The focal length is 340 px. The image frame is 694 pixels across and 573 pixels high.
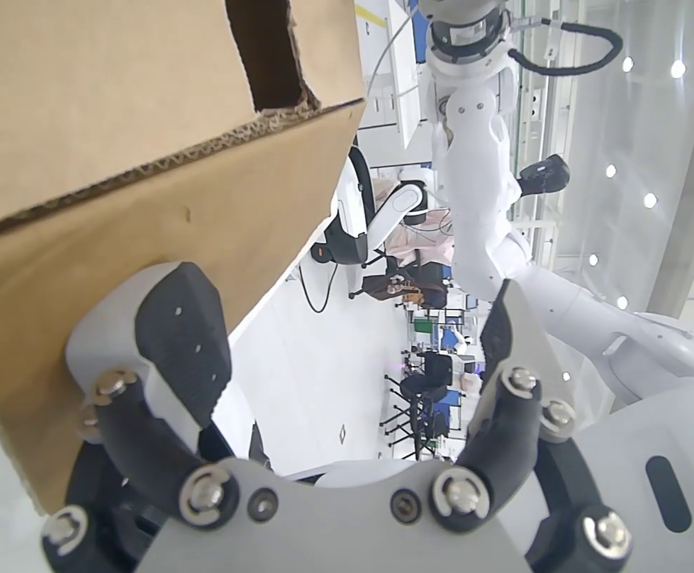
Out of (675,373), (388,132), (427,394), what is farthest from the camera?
(427,394)

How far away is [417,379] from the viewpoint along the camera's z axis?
476.7 centimetres

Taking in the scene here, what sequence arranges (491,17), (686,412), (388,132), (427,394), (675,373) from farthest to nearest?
(427,394), (388,132), (675,373), (686,412), (491,17)

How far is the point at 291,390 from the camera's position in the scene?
2.025 meters

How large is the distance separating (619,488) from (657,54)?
7.887 metres

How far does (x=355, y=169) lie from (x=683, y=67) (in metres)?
6.701

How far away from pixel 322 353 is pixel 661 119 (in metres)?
7.018

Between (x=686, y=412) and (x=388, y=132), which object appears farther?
(x=388, y=132)

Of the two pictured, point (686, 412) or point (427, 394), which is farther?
point (427, 394)

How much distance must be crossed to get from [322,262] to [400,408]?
322.0 centimetres

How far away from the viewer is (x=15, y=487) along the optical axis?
182mm

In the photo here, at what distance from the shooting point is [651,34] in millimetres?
5013

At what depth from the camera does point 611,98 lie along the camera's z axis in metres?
5.509

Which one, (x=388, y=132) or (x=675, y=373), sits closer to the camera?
(x=675, y=373)

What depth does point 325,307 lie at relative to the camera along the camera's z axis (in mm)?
2454

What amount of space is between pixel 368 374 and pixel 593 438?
3271 millimetres

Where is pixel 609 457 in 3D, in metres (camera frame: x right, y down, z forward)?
(0.279, 0.182, 0.362)

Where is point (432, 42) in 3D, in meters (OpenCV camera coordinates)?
(0.080, -0.229, 0.303)

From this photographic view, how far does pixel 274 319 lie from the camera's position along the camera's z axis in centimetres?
180.6

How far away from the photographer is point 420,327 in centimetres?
598.2

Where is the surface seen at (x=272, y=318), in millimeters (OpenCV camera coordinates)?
(-387, 166, 1778)

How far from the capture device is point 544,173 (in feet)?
5.870

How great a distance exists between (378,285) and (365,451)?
187.5cm
